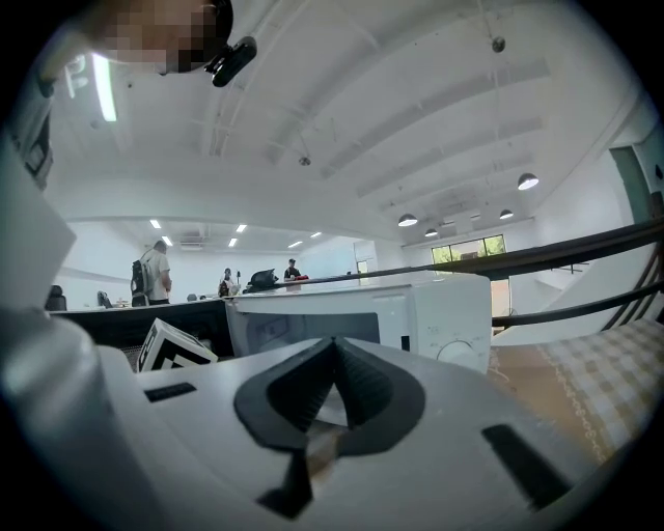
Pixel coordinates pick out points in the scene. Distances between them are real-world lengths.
Straight-line distance, the spot at (446, 252) to the spot at (429, 147): fifteen feet.
The z-distance from the camera to the spot at (298, 218) is twelve feet.
Going straight from the spot at (412, 185) to the spot at (275, 149) covers thirteen feet.
Looking through the camera, the spot at (275, 149) is about nine feet away.
distance from the spot at (298, 218) to the spot at (471, 221) is roughly twenty-one feet
